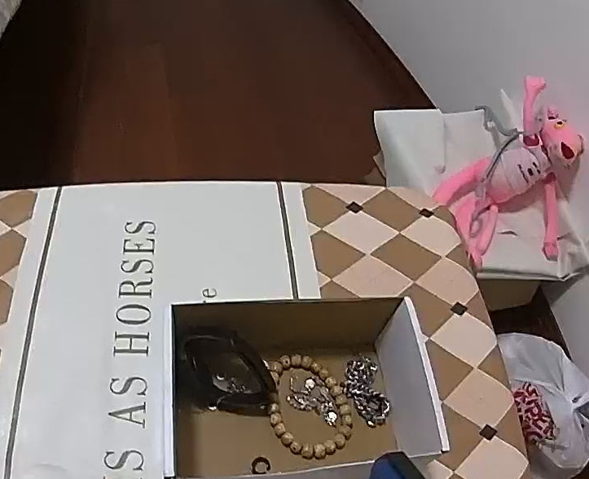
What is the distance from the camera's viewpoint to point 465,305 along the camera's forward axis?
0.469 m

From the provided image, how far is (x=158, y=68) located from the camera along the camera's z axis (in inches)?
57.66

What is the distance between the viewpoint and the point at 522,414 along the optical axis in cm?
72.4

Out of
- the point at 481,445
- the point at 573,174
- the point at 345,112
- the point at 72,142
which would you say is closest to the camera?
the point at 481,445

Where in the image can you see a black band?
[224,375]

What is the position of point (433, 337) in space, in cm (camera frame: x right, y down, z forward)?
(13.0, 8.4, 43.9)

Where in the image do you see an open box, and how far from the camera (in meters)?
(415, 366), 0.349 meters

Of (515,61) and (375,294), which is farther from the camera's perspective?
(515,61)

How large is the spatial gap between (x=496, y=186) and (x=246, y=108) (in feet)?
2.418

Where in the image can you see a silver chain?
(367, 395)

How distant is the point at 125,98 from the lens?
1.341 metres

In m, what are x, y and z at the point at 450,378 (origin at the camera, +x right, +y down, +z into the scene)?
(0.142, 0.115, 0.415)

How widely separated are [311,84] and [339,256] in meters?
1.163

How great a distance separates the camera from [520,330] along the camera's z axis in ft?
3.241

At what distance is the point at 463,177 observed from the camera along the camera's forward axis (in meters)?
0.971

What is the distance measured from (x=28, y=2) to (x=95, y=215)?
188.6 centimetres

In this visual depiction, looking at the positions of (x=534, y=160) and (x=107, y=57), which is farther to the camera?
(x=107, y=57)

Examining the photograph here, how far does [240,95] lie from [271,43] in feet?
1.245

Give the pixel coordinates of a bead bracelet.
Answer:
(309,411)

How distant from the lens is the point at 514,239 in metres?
0.929

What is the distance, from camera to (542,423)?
2.313 ft
